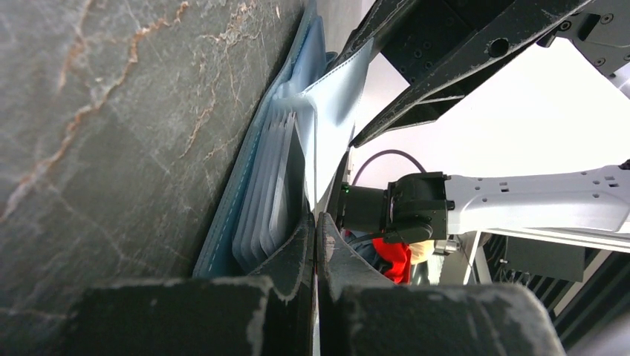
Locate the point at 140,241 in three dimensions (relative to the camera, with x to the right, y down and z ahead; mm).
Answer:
(-38, 13, 67)

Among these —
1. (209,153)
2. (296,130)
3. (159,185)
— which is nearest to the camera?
(159,185)

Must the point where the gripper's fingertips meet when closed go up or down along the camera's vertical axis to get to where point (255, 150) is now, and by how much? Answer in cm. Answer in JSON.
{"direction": "up", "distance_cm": 2.9}

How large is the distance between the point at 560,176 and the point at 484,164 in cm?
34.0

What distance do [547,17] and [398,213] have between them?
0.287 meters

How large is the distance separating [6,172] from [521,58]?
0.698m

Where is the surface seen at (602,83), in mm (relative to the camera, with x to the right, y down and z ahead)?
(505, -172, 570)

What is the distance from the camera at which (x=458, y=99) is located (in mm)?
200

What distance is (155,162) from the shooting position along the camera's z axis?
0.225 feet

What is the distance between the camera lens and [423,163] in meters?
0.731

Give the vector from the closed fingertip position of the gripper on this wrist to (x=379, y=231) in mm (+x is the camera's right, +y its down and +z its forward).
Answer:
(80, 51, 278)

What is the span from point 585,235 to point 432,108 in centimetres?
59.9

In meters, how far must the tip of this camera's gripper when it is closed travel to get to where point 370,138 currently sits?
0.055

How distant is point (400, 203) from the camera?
41.4 cm

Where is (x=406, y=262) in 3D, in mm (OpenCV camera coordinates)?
(223, 214, 826)

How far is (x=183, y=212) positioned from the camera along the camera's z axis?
0.267ft

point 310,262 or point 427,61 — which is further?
point 427,61

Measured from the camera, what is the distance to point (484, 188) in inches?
15.33

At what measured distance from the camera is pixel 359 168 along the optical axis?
751 mm

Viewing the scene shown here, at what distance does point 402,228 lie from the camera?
0.401 metres

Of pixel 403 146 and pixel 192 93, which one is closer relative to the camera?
pixel 192 93

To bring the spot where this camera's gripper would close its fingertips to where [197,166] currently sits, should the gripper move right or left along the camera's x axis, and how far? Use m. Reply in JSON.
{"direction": "left", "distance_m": 0.031}

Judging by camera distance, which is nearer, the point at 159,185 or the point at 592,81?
the point at 159,185

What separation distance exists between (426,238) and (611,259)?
2.692 metres

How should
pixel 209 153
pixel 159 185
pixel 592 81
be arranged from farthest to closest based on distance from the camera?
pixel 592 81 → pixel 209 153 → pixel 159 185

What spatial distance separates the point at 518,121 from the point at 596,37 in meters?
0.475

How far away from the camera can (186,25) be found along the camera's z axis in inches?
2.85
